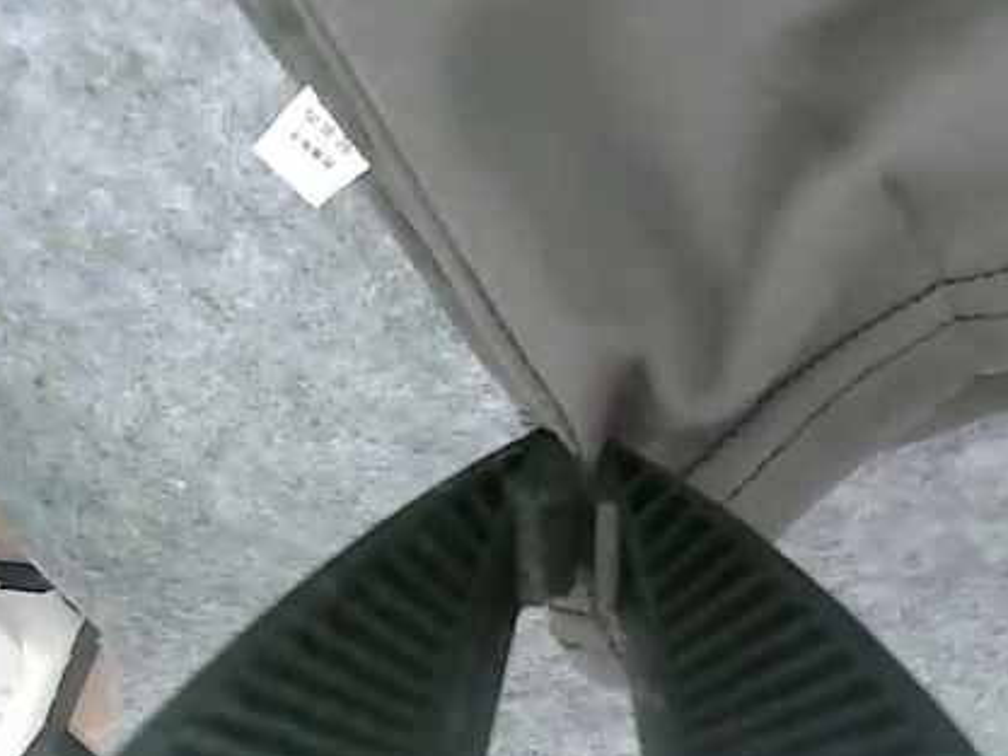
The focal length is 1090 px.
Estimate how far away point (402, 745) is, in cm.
8.5
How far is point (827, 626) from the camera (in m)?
0.10
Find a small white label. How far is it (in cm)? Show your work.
Position in the image: (308, 143)
Edges: (278, 116), (346, 184)
Size in the image = √((346 - 278)² + (184 - 116)²) = 96 px
True size ≈ 1.5 cm
Distance = focal length × true size / size in the image = 1090 × 1.5 / 96 = 17.0 cm
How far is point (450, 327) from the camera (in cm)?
19.6
